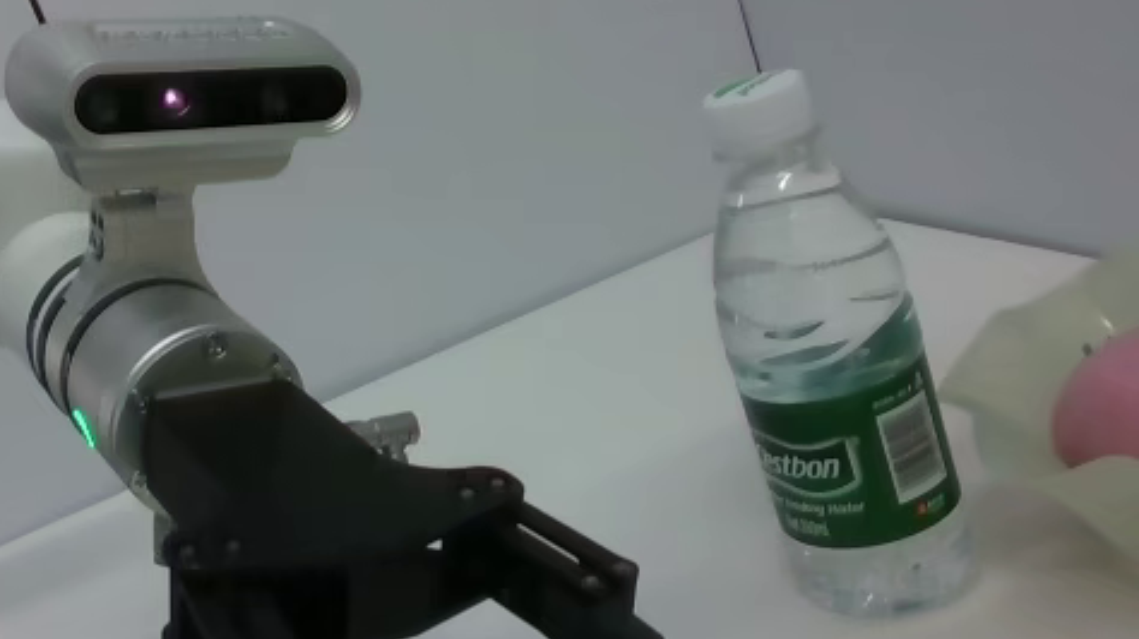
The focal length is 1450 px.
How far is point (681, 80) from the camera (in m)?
0.911
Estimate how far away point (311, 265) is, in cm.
86.8
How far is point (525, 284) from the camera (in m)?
0.912
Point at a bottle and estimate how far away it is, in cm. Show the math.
Position in the image: (815, 311)
Edge pixels: (757, 78), (891, 614)
Apparent size = sqrt((891 - 757)^2 + (614 - 78)^2) = 552 px
Physical size: about 18.0 cm
Distance from the camera = focal length * physical size / apparent size = 1450 * 18.0 / 552 = 47.3 cm
